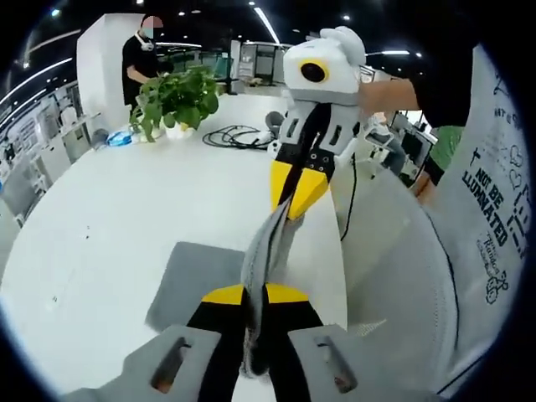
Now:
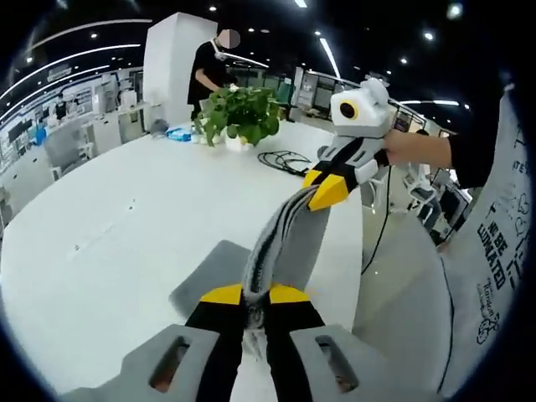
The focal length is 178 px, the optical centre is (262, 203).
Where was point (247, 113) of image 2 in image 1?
[183, 97]
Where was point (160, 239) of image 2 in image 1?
[121, 263]
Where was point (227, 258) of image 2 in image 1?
[192, 263]
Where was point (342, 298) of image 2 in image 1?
[327, 273]
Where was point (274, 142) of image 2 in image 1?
[216, 120]
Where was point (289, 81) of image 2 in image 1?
[225, 55]
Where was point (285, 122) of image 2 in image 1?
[225, 97]
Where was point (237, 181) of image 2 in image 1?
[184, 172]
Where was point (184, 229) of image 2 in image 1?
[141, 243]
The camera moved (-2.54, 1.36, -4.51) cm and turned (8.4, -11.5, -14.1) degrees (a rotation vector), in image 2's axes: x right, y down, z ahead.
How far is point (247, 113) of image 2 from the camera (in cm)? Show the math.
Match in image 1: (183, 97)
Lens distortion: too large to triangulate
Estimated depth ≈ 62.4 cm
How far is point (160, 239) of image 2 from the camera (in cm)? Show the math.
Match in image 1: (121, 263)
Lens distortion: too large to triangulate
Estimated depth ≈ 33.8 cm
